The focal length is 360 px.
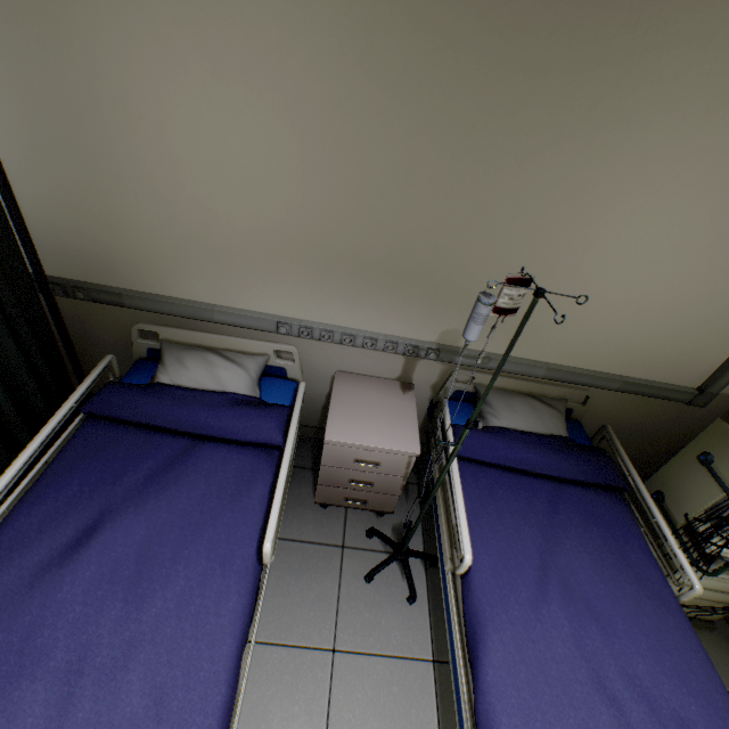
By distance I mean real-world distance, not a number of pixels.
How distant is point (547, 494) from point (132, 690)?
1.87m

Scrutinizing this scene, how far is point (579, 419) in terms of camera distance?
2.48m

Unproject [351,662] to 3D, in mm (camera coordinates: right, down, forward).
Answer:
(-63, 1431, 1751)

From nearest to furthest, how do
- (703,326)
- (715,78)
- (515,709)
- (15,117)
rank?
(515,709), (715,78), (15,117), (703,326)

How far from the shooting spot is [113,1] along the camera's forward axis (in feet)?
4.37

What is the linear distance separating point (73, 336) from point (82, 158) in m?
1.13

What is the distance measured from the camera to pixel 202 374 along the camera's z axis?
1971mm

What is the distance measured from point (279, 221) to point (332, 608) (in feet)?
6.57

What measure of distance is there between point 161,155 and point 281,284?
769mm

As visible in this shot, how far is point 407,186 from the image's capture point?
1.67m

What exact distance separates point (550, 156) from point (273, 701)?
266 cm

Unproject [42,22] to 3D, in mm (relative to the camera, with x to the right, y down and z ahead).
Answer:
(-1213, -1290, 1374)

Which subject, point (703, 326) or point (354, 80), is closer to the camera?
point (354, 80)

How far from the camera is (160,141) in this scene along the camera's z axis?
160 cm

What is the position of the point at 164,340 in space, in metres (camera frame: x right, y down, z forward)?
(-1.16, -0.14, 2.11)

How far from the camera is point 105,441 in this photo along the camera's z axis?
169cm

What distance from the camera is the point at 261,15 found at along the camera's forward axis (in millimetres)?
1337

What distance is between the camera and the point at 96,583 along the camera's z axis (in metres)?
1.29

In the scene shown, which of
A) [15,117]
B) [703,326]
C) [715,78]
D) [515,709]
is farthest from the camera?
[703,326]

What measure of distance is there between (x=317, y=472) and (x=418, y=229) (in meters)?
1.70

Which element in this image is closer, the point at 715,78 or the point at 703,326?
the point at 715,78

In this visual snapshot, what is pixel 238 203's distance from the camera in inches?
68.9
